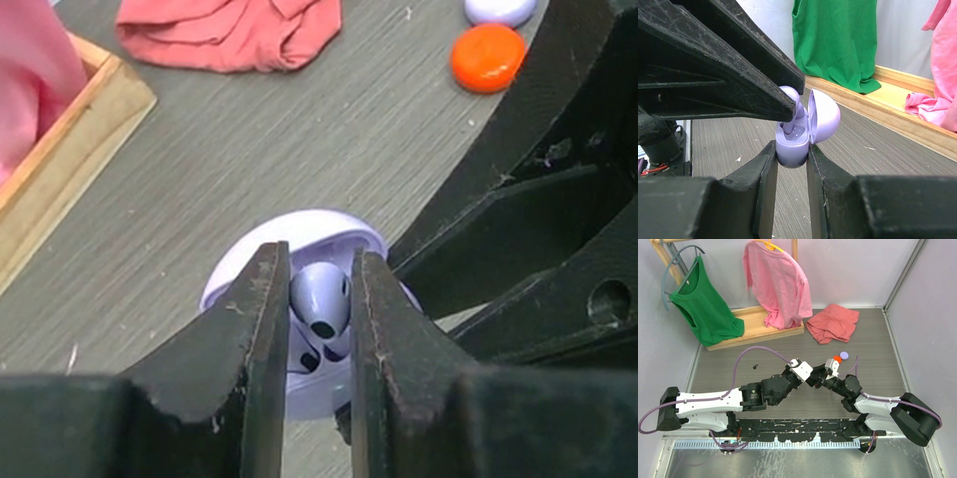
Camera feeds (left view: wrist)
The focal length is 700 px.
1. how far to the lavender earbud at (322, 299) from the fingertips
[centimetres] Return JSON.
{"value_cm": 0.8}
